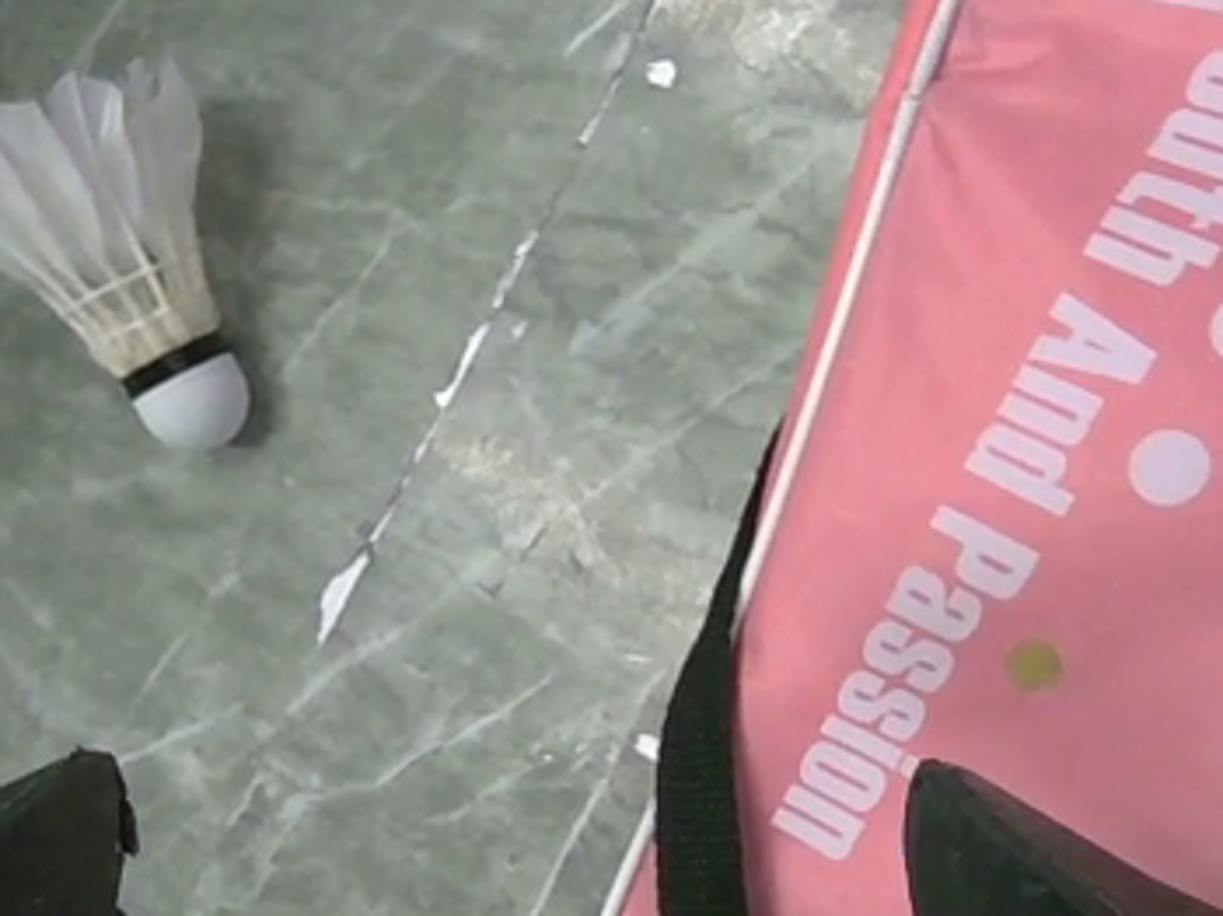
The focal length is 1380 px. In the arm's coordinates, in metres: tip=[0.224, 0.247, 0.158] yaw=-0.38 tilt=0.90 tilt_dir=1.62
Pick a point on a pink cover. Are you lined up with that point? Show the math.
Pink cover: pixel (1210, 498)
Where the gripper would land if lowered straight down: (818, 684)
Gap right in the picture ~ 0.063 m
Gap up in the picture ~ 0.034 m
Picture right, in the arm's axes = (cos(yaw), sin(yaw)) = (cos(-0.38), sin(-0.38)) = (0.929, -0.371)
Picture up, in the arm's axes = (-sin(yaw), cos(yaw)) = (0.371, 0.929)
Move = gap right * picture right + gap up * picture up = 0.063 * (0.929, -0.371) + 0.034 * (0.371, 0.929) = (0.071, 0.008) m
Goal = tip + move = (0.224, 0.247) + (0.071, 0.008) = (0.295, 0.255) m
Length of the move = sqrt(0.071**2 + 0.008**2) = 0.071 m
Lined up (within 0.02 m)? 0.071 >= 0.02, so no
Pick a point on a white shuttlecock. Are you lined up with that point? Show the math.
White shuttlecock: pixel (68, 190)
Where the gripper would land if lowered straight down: (818, 684)
Gap right in the picture ~ -0.164 m
Gap up in the picture ~ 0.101 m
Picture right, in the arm's axes = (cos(yaw), sin(yaw)) = (cos(-0.38), sin(-0.38)) = (0.929, -0.371)
Picture up, in the arm's axes = (-sin(yaw), cos(yaw)) = (0.371, 0.929)
Move = gap right * picture right + gap up * picture up = -0.164 * (0.929, -0.371) + 0.101 * (0.371, 0.929) = (-0.115, 0.155) m
Goal = tip + move = (0.224, 0.247) + (-0.115, 0.155) = (0.109, 0.402) m
Length of the move = sqrt((-0.115)**2 + 0.155**2) = 0.193 m
Lined up (within 0.02 m)? 0.193 >= 0.02, so no
